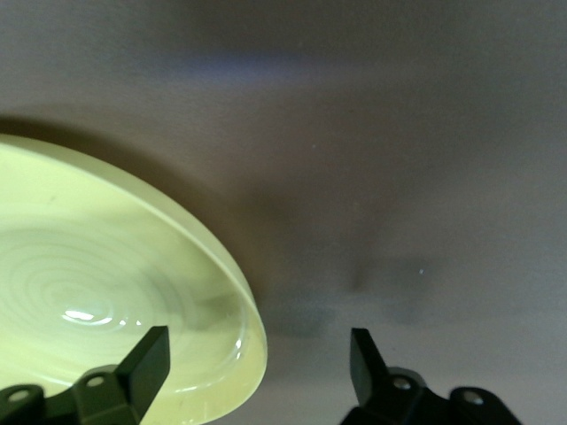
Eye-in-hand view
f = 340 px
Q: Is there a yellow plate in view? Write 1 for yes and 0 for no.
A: 1
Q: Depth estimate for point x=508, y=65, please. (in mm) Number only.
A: 96
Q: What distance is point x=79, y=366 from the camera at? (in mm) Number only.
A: 191
